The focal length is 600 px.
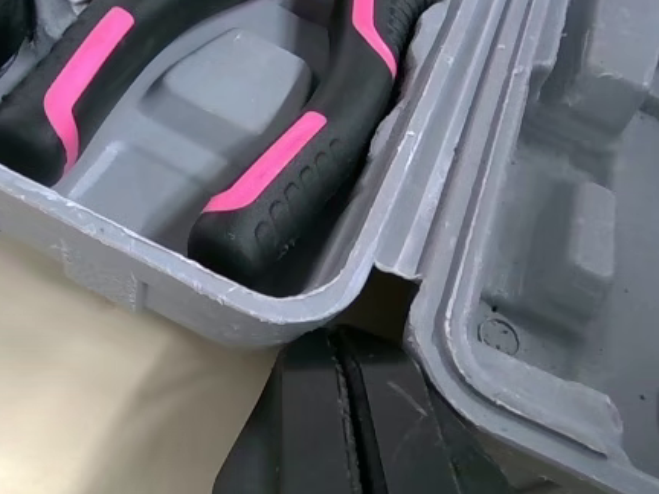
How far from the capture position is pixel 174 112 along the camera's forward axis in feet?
0.349

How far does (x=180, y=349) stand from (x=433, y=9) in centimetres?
8.0

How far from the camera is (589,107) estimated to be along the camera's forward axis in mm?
147

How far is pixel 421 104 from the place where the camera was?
9.9 cm

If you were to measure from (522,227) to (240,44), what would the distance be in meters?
0.066

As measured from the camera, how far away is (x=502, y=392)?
7.7 cm

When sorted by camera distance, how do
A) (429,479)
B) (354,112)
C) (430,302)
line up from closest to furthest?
(429,479)
(430,302)
(354,112)

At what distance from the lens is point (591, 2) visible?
162 millimetres

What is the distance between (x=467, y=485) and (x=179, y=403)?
52 mm

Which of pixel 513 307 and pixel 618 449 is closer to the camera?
pixel 618 449

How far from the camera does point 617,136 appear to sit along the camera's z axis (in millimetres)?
149

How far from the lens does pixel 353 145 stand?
0.099 m

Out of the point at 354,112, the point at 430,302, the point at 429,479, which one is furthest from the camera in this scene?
the point at 354,112

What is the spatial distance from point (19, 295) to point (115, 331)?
0.057 ft

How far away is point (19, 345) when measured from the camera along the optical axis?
94 millimetres

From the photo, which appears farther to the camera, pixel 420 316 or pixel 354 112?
pixel 354 112

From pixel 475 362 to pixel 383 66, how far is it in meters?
0.057

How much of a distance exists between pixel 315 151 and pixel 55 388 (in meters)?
0.055

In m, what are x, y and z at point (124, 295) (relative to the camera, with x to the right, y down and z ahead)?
(-0.027, 0.006, 0.078)

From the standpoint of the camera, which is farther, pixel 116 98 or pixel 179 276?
pixel 116 98

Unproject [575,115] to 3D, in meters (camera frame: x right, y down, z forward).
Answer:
(0.056, -0.030, 0.146)

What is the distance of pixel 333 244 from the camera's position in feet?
0.297

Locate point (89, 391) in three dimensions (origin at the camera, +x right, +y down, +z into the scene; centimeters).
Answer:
(-3.8, 2.3, 9.3)
